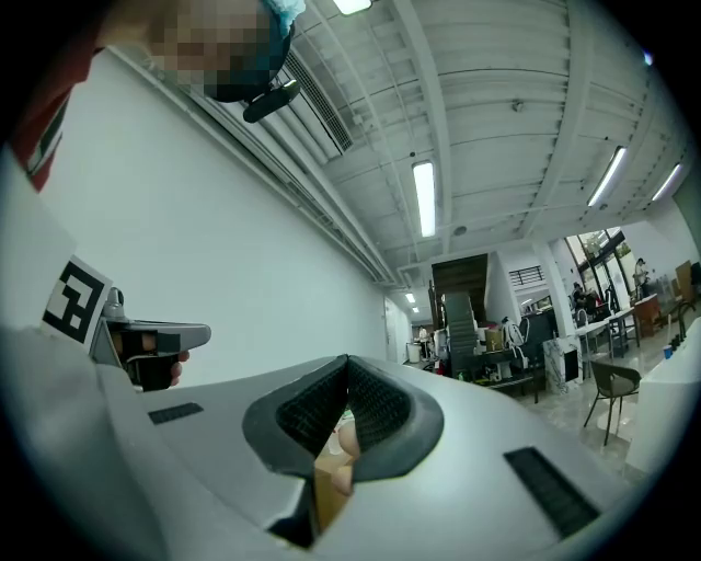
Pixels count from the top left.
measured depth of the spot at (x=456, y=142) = 46.3 inches
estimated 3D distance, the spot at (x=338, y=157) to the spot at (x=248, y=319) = 65.3 inches
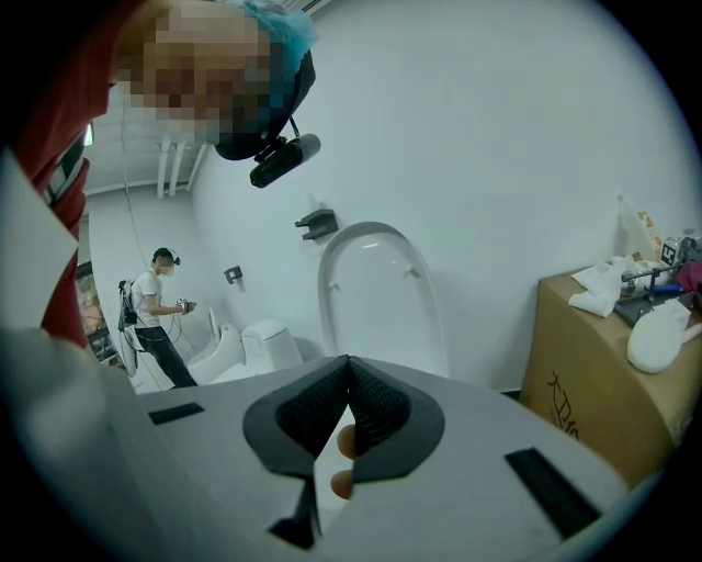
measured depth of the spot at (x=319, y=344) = 38.4 inches
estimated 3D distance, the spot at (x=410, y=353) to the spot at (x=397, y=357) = 1.7 inches
